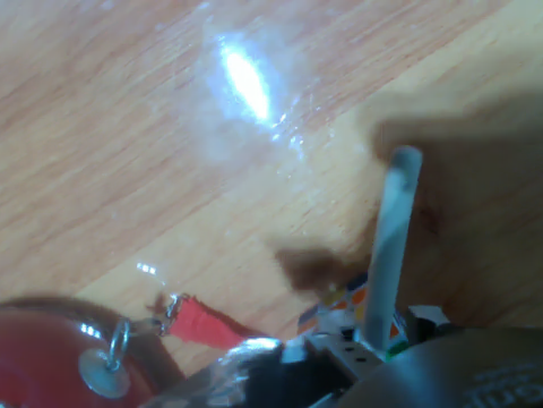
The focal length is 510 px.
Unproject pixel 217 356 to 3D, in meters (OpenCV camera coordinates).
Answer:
(-0.033, 0.093, 0.313)

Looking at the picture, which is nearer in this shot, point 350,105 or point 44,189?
point 350,105

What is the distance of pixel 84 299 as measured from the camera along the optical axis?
312 millimetres

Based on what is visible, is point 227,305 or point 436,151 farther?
point 227,305

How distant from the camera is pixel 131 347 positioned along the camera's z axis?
31.5 cm

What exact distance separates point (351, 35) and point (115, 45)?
127 mm

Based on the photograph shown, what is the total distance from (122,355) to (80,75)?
16.2 cm

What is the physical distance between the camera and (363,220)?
289mm

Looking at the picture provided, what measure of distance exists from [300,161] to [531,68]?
13.1cm

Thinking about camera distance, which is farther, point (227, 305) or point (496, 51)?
point (227, 305)

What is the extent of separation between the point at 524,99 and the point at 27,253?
0.963ft

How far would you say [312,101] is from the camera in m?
0.279

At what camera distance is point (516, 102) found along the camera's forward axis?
271mm

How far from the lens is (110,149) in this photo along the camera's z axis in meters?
0.293

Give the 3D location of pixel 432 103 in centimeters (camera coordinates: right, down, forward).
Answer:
(8.7, -5.4, 27.4)

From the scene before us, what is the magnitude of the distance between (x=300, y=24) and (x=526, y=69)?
0.399 feet

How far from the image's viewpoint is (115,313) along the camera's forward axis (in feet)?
1.024

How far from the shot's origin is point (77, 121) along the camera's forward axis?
291 millimetres

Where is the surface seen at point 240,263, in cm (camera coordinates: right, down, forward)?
(-1.8, 3.5, 30.0)

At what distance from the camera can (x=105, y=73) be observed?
28.5cm

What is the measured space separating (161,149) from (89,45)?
0.066 metres
